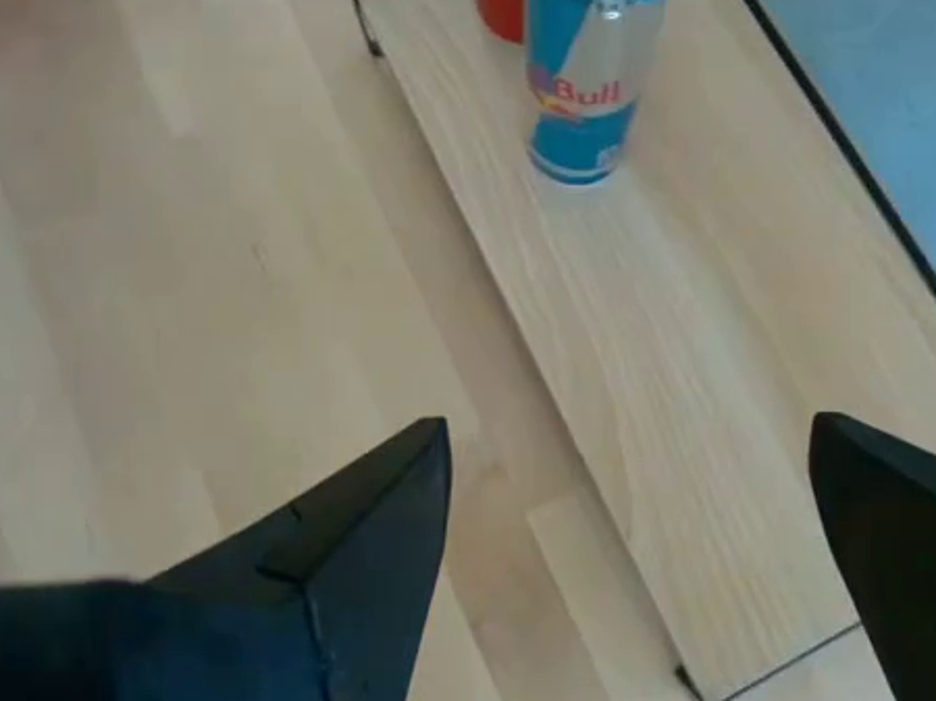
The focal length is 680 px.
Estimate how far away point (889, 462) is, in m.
0.08
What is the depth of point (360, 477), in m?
0.08
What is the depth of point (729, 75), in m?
0.37
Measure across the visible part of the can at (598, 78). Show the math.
True size ≈ 4.8 cm
Edges: (529, 78), (643, 78)
Apparent size = 643 − 529 = 114 px
